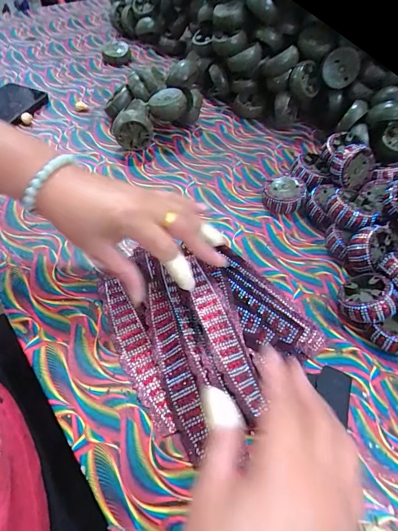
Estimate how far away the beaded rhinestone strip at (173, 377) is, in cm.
29.4
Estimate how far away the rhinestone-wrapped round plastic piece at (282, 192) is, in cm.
42.6
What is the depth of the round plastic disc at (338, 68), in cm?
48.2
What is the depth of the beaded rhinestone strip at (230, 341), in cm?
29.6
